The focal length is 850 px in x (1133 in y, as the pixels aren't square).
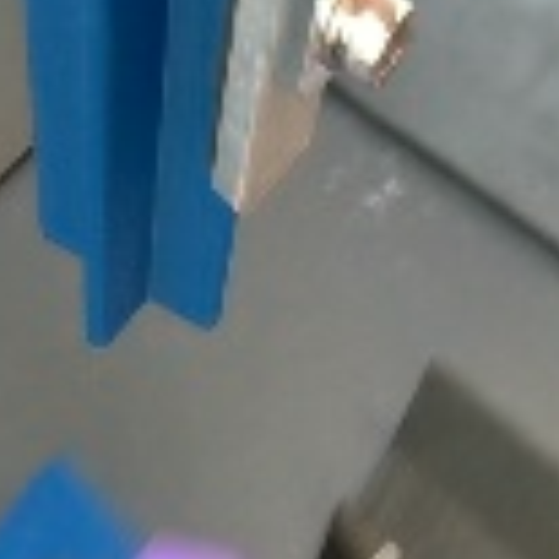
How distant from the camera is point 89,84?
136 millimetres

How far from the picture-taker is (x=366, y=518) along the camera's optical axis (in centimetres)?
43.6

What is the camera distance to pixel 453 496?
44.7 centimetres

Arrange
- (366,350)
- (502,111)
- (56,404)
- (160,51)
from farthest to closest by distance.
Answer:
(502,111) > (366,350) > (56,404) > (160,51)

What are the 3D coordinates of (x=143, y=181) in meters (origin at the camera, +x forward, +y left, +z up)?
(0.158, 0.025, 0.014)

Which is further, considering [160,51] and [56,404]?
[56,404]

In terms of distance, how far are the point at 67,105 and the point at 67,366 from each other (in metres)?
0.32

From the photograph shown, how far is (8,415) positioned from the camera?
435 mm

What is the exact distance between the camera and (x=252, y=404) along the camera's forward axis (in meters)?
0.46

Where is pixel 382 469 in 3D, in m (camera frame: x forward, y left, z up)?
(0.449, -0.049, -0.071)

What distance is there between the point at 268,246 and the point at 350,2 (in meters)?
0.40

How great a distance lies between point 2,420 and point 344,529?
0.606ft

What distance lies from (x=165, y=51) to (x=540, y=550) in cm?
34.5

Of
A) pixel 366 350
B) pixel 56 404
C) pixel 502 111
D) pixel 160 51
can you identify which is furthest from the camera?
pixel 502 111

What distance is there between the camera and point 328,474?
0.45 metres

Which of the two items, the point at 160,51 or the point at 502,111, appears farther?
the point at 502,111

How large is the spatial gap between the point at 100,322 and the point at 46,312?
313 millimetres

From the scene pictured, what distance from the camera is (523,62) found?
53.3 cm

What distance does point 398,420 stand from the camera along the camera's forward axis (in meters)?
0.47

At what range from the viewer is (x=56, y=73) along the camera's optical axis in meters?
0.14

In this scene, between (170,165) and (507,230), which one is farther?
(507,230)

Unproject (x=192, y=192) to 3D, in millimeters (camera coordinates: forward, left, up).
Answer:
(160, 16, 12)

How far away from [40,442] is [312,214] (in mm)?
195
